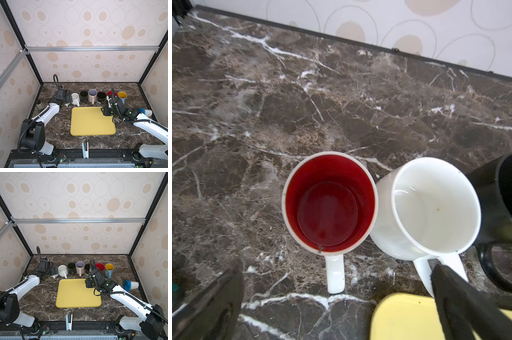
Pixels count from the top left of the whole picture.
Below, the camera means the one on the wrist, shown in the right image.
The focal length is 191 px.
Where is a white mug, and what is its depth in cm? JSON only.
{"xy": [434, 206], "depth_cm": 23.8}
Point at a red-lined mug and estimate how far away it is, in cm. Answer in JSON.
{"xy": [330, 203], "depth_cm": 23.3}
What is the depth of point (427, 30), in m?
0.34
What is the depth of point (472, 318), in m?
0.07
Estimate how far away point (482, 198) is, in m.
0.17
